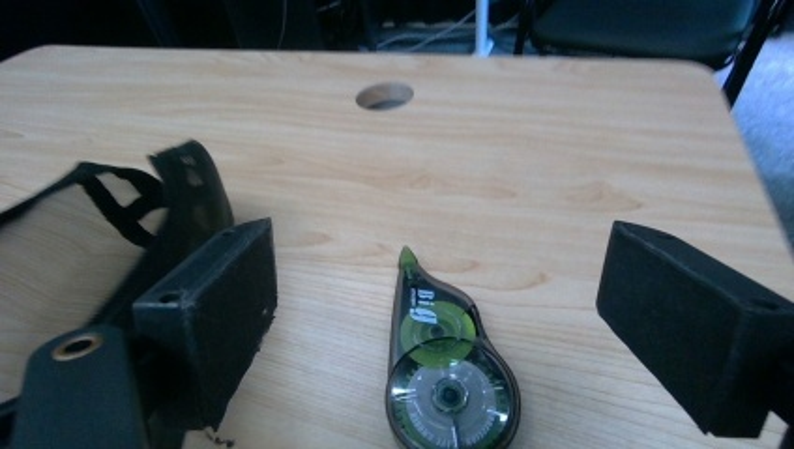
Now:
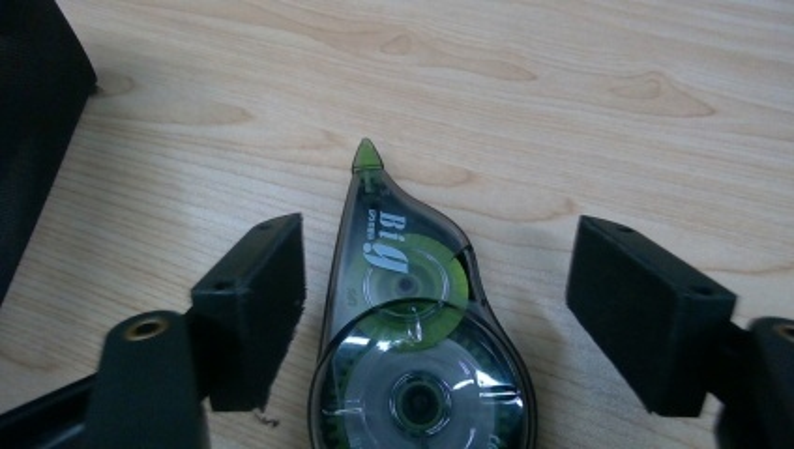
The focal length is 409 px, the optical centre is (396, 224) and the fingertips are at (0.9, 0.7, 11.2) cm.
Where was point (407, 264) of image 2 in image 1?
[436, 318]
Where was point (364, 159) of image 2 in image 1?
[405, 259]
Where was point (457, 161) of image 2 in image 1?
[466, 255]
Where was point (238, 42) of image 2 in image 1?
[317, 191]
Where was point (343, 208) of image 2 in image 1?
[395, 291]
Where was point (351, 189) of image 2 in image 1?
[399, 279]
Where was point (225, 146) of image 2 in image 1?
[316, 259]
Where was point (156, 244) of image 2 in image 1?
[280, 322]
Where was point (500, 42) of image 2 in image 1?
[490, 172]
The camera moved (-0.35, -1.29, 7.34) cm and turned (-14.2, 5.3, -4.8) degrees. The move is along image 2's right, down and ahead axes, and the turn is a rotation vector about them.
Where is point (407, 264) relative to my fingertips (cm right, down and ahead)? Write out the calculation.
In image 1: (436, 318)
Lens distortion: small
With the camera's turn undone = (436, 318) rotated by (14.2, -5.3, 4.8) degrees = (394, 216)
Disparity in y = 216 - 264 = -48 px
Pixels from centre = 216 - 224 = -8 px
Depth = (focal length * move down - pixels from centre * move ahead) / disparity = (409 * (-1.29) - (-8) * 7.34) / (-48) = (-527.61 - (-58.72)) / (-48) = -468.89 / (-48) = 9.8 cm
Right of the camera = (x - centre x) * depth / focal length = (407 - 396) * 9.8 / 409 = 0.3 cm
Down from the camera = (y - centre y) * depth / focal length = (264 - 224) * 9.8 / 409 = 1.0 cm
Offset = (right, down, depth) - fingertips = (0.3, 1.0, 9.8) - (0.9, 0.7, 11.2) = (-0.6, 0.3, -1.4) cm
Between the fingers? yes
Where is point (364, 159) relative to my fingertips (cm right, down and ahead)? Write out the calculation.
In image 1: (405, 259)
Lens distortion: small
With the camera's turn undone = (405, 259) rotated by (14.2, -5.3, 4.8) degrees = (368, 156)
Disparity in x = 368 - 364 = 4 px, too small to triangulate
Depth ≈ 12.5 cm
Right of the camera = (x - centre x) * depth / focal length = (364 - 396) * 12.5 / 409 = -1.0 cm
Down from the camera = (y - centre y) * depth / focal length = (159 - 224) * 12.5 / 409 = -2.0 cm
Offset = (right, down, depth) - fingertips = (-1.0, -2.0, 12.5) - (0.9, 0.7, 11.2) = (-1.9, -2.7, 1.3) cm
Between the fingers? no
